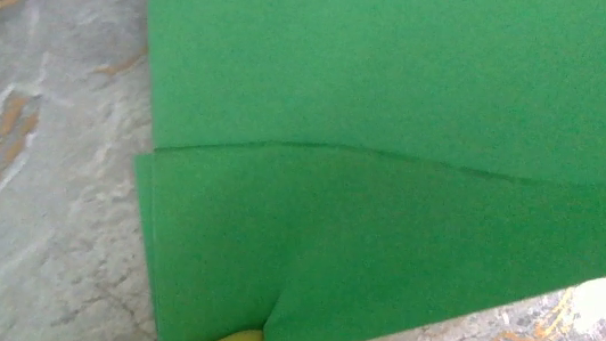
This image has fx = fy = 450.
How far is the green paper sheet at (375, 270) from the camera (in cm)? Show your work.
Physical size ≈ 4.2 cm
Opposite edges: (375, 153), (375, 335)
Size in pixels = 335 - 153 = 182 px
Distance from the camera = focal length · physical size / size in pixels = 450 · 4.2 / 182 = 10.4 cm
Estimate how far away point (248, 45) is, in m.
0.08
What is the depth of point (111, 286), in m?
0.08
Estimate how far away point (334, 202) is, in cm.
9.4
